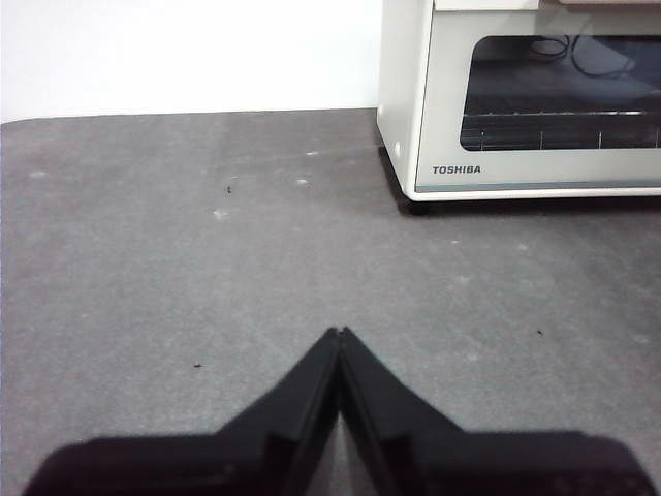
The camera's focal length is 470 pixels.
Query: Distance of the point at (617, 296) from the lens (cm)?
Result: Estimated at 33.7 centimetres.
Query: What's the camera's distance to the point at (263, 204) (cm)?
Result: The camera is 45.1 centimetres from the point at (263, 204).
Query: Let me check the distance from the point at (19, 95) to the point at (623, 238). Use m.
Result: About 0.757 metres apart.
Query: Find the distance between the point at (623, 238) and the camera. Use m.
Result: The camera is 0.402 metres from the point at (623, 238).
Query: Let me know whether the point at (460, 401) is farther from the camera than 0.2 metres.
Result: yes
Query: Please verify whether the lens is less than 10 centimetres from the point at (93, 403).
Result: no
